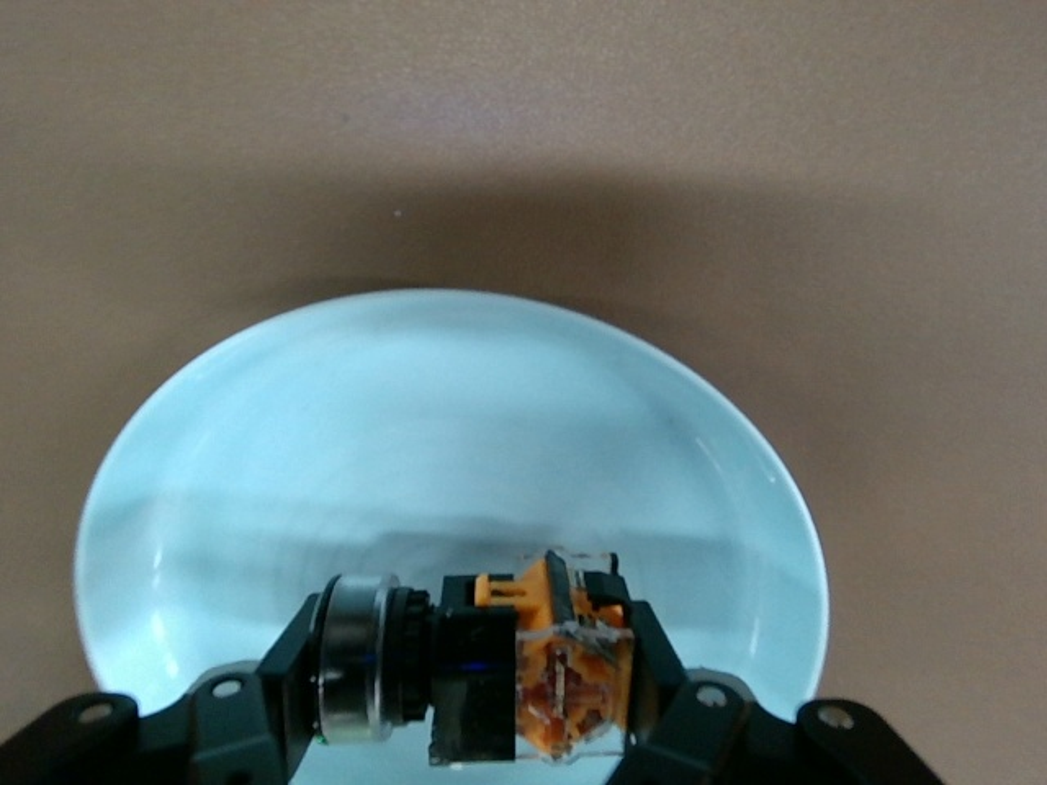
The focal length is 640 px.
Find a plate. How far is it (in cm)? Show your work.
Pixel: (419, 434)
Opposite edges: (87, 499), (804, 505)
Span in pixels = √((804 − 87)² + (505 − 499)²) = 717 px
True span ≈ 16.5 cm
Distance from the camera = focal length × true span / span in pixels = 640 × 16.5 / 717 = 14.7 cm
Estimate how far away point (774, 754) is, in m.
0.10
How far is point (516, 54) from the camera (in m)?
0.13
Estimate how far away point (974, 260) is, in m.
0.14
